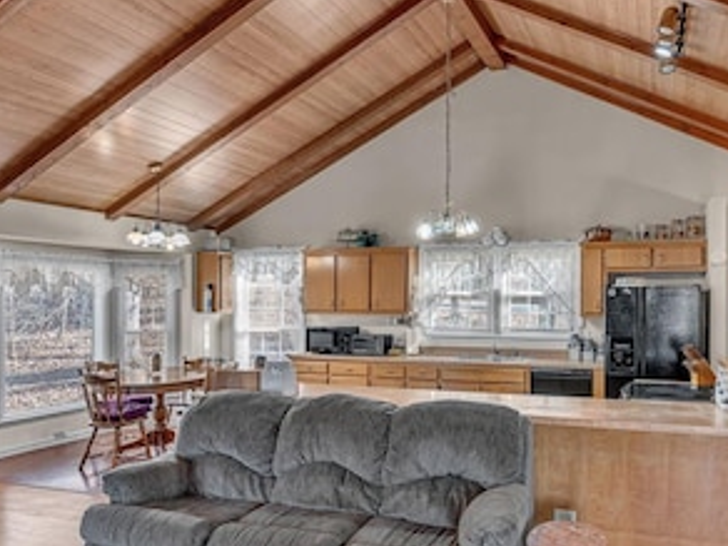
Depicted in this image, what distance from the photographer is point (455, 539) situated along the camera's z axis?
2.99 meters

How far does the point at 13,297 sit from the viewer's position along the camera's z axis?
7740 millimetres

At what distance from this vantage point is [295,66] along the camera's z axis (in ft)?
20.9

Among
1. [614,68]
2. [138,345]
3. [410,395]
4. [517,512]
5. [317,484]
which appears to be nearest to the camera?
[517,512]

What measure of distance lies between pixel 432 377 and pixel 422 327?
784 millimetres

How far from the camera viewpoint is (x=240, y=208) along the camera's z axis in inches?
347

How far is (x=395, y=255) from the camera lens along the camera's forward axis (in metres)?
7.68

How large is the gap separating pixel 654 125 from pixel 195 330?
19.4 feet

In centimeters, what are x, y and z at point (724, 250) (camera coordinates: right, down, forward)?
(342, -21, 636)

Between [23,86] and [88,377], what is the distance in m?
2.58

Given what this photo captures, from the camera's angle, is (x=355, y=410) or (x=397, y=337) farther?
(x=397, y=337)

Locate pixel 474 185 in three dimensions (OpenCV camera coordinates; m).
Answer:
(1.24, -0.94, 7.67)

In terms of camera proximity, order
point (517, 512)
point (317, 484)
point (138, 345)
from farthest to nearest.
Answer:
1. point (138, 345)
2. point (317, 484)
3. point (517, 512)

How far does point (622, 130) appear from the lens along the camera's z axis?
23.0 feet

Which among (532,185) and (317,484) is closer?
(317,484)

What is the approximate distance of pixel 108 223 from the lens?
8.03 meters

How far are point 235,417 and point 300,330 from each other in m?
4.68

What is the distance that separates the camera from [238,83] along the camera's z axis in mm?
6296

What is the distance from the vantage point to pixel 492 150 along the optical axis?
7.61m

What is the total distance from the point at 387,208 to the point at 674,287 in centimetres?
331

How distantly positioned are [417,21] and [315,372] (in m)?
3.76

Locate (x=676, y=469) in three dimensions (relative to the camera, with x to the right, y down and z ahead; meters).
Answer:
(1.67, 1.05, 3.51)

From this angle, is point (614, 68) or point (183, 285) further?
point (183, 285)
